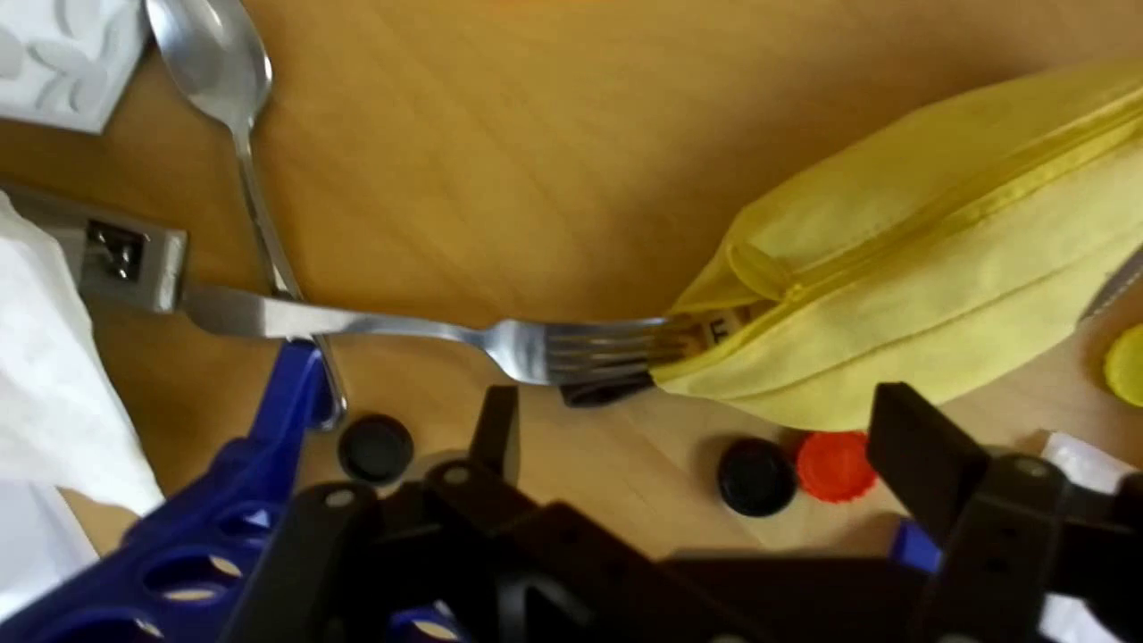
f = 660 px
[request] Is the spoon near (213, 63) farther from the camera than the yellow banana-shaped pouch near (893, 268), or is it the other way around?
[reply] spoon
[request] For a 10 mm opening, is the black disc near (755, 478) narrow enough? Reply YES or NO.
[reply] NO
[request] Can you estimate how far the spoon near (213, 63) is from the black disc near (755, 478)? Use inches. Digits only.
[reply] 10.7
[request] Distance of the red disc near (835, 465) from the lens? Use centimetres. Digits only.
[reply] 25.6
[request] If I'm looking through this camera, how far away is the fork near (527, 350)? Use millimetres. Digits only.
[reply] 254
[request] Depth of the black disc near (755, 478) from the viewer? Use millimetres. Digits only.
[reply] 261
